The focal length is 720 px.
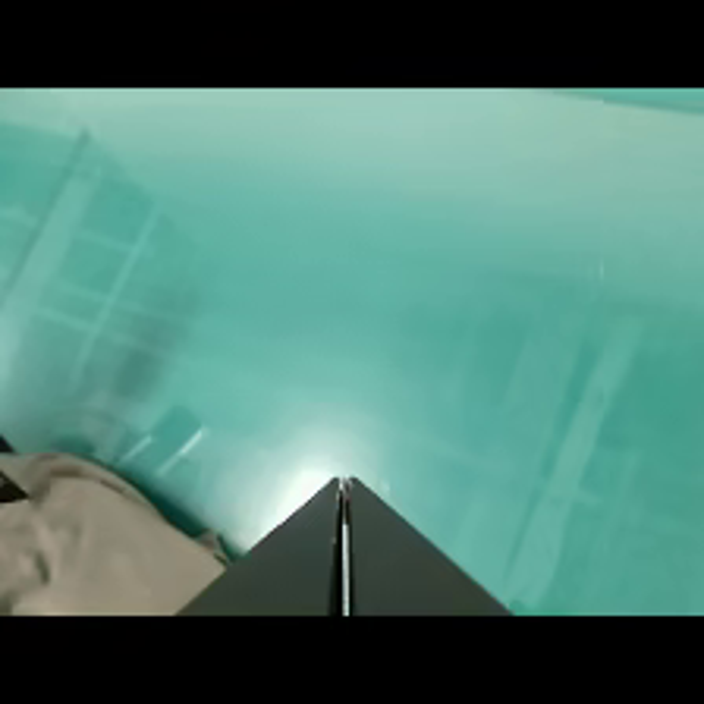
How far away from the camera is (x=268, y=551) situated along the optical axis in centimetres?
12.6

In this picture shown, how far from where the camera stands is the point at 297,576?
116mm

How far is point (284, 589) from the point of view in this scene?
0.11 m

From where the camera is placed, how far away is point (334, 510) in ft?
0.48
